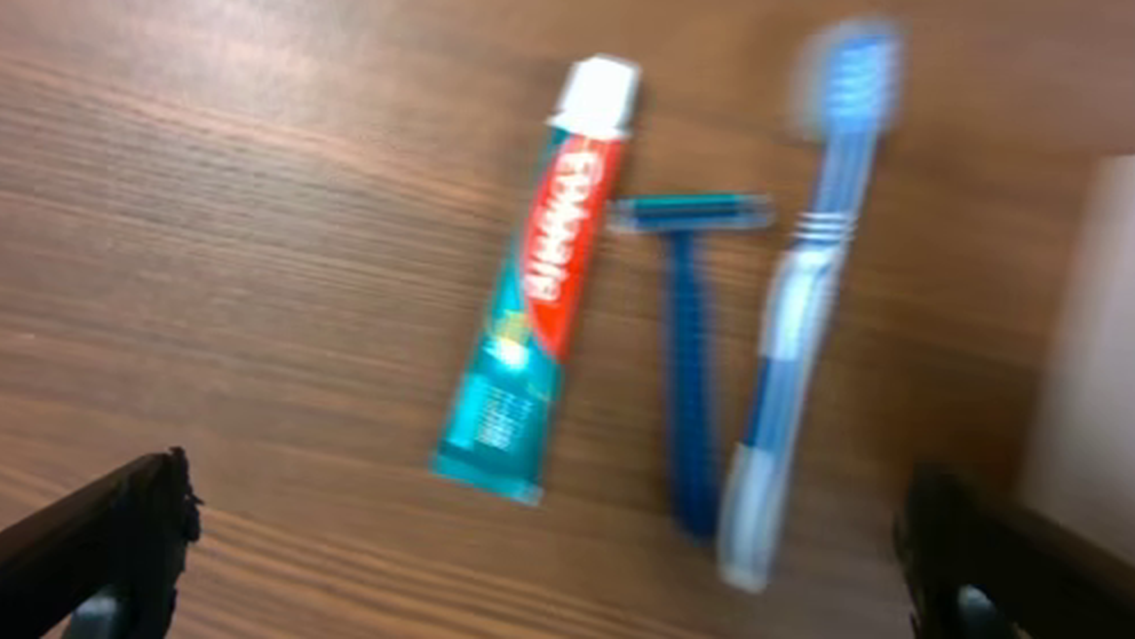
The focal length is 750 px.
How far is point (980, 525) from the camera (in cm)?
7.7
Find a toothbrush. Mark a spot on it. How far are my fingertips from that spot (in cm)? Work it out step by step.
Where the fingertips would meet: pixel (542, 491), depth ≈ 9.5 cm
Toothbrush: pixel (850, 67), depth ≈ 22.9 cm
Ahead = object depth − fingertip depth = 22.9 − 9.5 = 13.4 cm
Right of the fingertips ≈ 9.4 cm
Down from the fingertips ≈ -8.3 cm
Total distance = √(ahead² + right² + down²) = √(13.4² + 9.4² + (-8.3)²) = 18.4 cm
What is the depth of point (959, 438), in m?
0.255
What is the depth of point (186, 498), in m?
0.096
